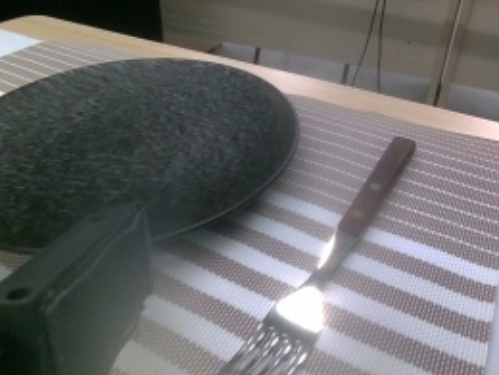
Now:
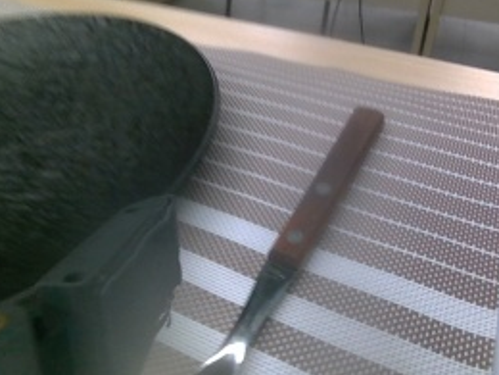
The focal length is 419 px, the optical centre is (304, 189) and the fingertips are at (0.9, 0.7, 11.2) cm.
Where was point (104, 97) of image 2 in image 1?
[207, 119]
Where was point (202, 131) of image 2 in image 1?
[289, 142]
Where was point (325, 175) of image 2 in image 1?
[375, 178]
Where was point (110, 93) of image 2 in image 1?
[211, 116]
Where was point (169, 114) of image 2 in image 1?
[260, 132]
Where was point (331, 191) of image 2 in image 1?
[380, 188]
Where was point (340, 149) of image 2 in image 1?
[384, 162]
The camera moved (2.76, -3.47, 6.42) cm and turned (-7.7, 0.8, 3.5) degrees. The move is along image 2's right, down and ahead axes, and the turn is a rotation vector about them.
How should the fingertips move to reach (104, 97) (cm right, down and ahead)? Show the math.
Same point in image 1: (207, 119)
Lens distortion: small
With the camera's turn undone = (207, 119) rotated by (7.7, -0.8, -3.5) degrees = (192, 66)
Parallax in x = 192 - 104 = 88 px
Pixels from centre = 192 - 304 = -112 px
Depth = (focal length * move right - pixels from centre * move ahead) / parallax = (419 * 2.76 - (-112) * 6.42) / 88 = (1156.44 - (-719.04)) / 88 = 1875.48 / 88 = 21.3 cm
Right of the camera = (x - centre x) * depth / focal length = (104 - 304) * 21.3 / 419 = -10.2 cm
Down from the camera = (y - centre y) * depth / focal length = (97 - 189) * 21.3 / 419 = -4.7 cm
From the fingertips = (right, down, depth) - fingertips = (-10.2, -4.7, 21.3) - (0.9, 0.7, 11.2) = (-11.1, -5.4, 10.1) cm
Between the fingers? no
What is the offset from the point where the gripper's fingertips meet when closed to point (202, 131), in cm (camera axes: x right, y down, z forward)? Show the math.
Same point in image 1: (289, 142)
Lens distortion: small
With the camera's turn undone = (289, 142) rotated by (7.7, -0.8, -3.5) degrees = (278, 85)
Parallax in x = 278 - 202 = 76 px
Pixels from centre = 278 - 304 = -26 px
Depth = (focal length * move right - pixels from centre * move ahead) / parallax = (419 * 2.76 - (-26) * 6.42) / 76 = (1156.44 - (-166.92)) / 76 = 1323.36 / 76 = 17.4 cm
Right of the camera = (x - centre x) * depth / focal length = (202 - 304) * 17.4 / 419 = -4.2 cm
Down from the camera = (y - centre y) * depth / focal length = (131 - 189) * 17.4 / 419 = -2.4 cm
From the fingertips = (right, down, depth) - fingertips = (-4.2, -2.4, 17.4) - (0.9, 0.7, 11.2) = (-5.1, -3.1, 6.2) cm
Between the fingers? no
